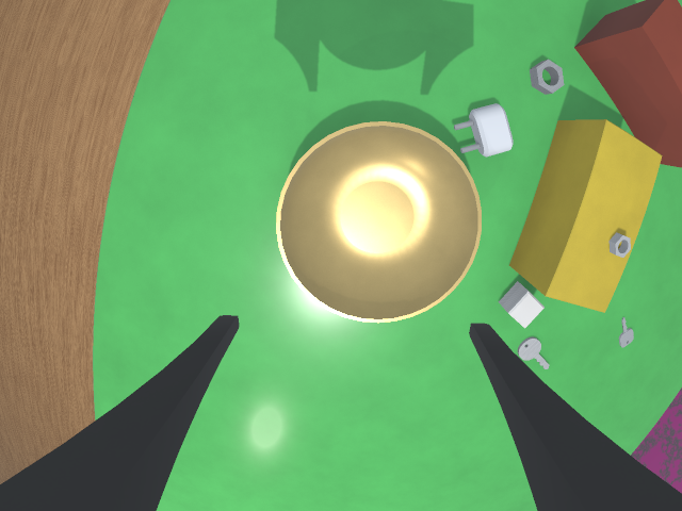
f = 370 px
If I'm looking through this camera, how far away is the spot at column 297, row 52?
26cm
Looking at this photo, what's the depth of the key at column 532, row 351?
33cm
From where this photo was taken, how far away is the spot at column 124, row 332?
34cm
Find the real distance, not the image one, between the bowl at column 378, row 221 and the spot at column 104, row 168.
118cm
